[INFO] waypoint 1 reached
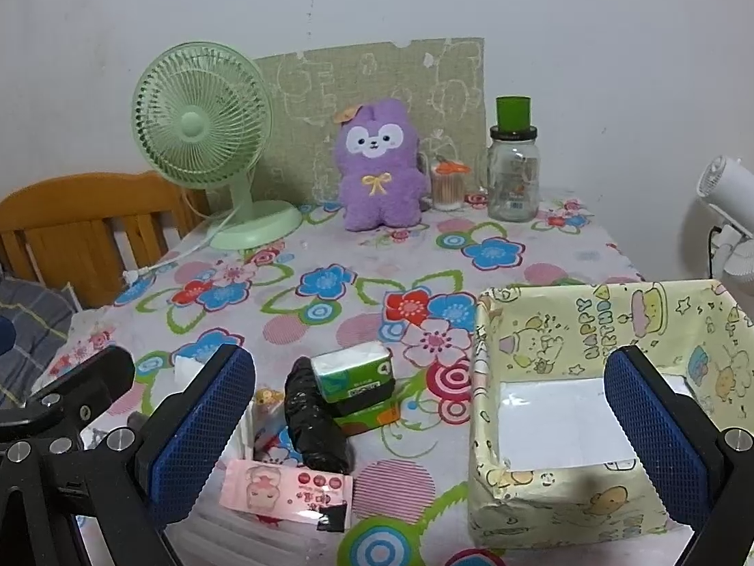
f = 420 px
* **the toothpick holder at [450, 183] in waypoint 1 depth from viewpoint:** 27 inches
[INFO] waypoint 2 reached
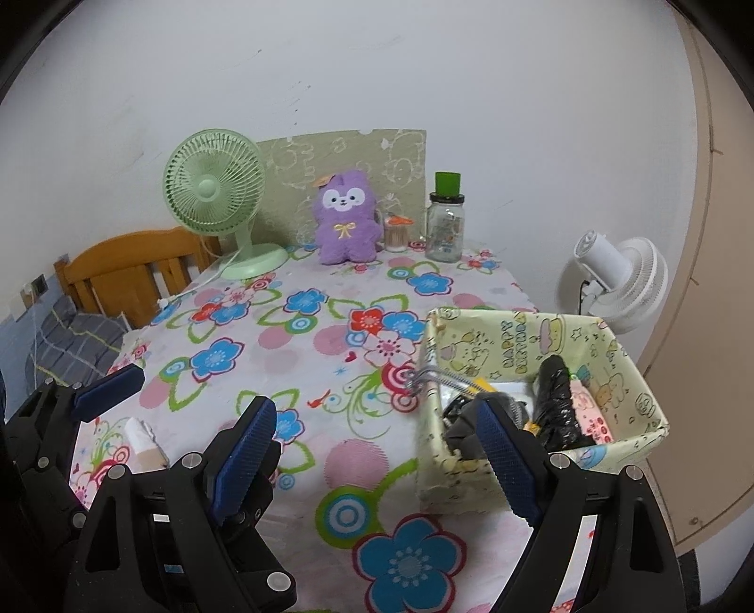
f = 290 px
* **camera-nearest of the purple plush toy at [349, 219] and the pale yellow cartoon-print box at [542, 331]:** the pale yellow cartoon-print box
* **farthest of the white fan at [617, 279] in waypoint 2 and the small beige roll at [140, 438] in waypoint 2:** the white fan
